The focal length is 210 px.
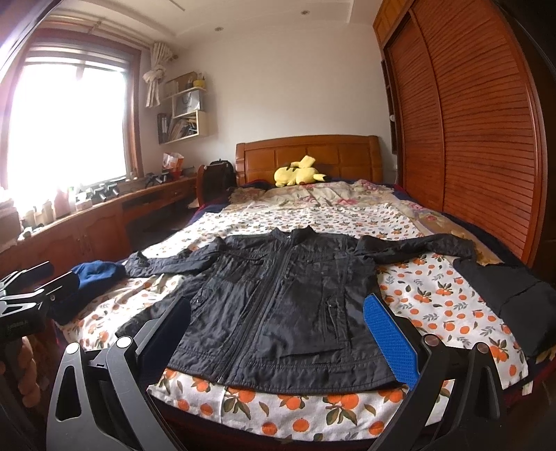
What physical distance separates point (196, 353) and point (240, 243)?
0.518 m

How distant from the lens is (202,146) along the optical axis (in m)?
2.228

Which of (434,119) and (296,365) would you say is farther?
(434,119)

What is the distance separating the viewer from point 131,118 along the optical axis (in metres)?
1.558

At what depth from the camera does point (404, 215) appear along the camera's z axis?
0.855 meters

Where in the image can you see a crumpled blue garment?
[94, 274]

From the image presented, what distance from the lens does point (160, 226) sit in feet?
5.189

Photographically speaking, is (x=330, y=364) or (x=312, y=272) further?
(x=312, y=272)

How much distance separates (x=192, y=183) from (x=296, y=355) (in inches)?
85.07

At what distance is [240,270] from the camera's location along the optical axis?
629 millimetres

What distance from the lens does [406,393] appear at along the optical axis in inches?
7.56

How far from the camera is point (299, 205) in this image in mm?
1444

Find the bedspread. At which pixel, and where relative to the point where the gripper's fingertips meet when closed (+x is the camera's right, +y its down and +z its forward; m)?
[434,298], offset (0.359, 0.108, 0.248)

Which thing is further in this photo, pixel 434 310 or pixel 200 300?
pixel 200 300

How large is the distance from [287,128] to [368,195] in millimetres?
1122

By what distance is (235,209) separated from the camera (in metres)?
1.498

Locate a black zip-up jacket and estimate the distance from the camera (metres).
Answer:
(278,295), 0.480 metres

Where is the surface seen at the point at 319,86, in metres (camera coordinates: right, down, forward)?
(0.436, -1.568, 1.799)

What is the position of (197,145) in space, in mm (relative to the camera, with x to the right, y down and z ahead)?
(-947, -1067, 2227)

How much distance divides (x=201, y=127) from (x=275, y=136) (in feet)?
2.670
